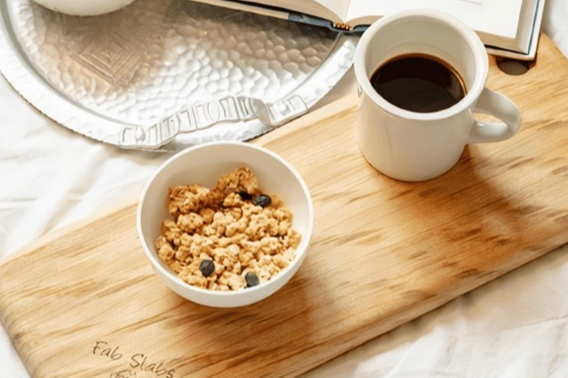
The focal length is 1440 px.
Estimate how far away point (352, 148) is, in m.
0.96
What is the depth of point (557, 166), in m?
0.96
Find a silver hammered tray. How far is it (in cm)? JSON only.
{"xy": [155, 37], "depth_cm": 102.9}
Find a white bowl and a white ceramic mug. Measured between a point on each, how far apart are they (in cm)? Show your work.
White bowl: at (208, 175), depth ≈ 92.6 cm
White ceramic mug: at (432, 129), depth ≈ 88.6 cm
Offset in the image plane ≈ 14.4 cm
Depth offset = 92.6 − 88.6 = 4.0 cm
Straight-line distance = √(offset in the image plane² + depth offset²) = √(14.4² + 4.0²) = 14.9 cm
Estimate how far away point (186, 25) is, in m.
1.03
